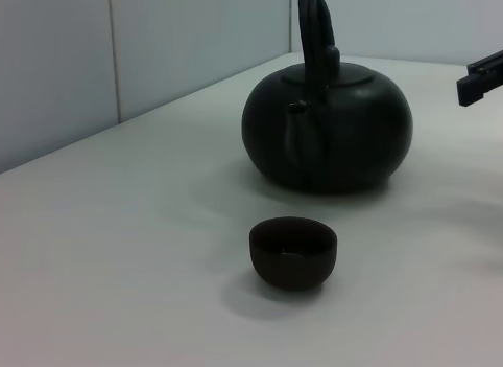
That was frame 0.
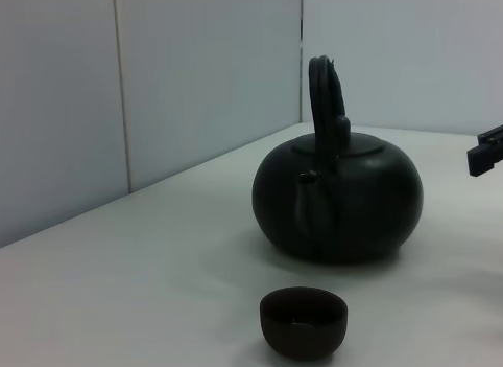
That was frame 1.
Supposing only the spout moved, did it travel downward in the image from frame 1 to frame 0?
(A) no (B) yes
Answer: (A)
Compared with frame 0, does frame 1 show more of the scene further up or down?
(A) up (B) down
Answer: (A)
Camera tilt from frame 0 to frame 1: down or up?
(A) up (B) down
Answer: (A)
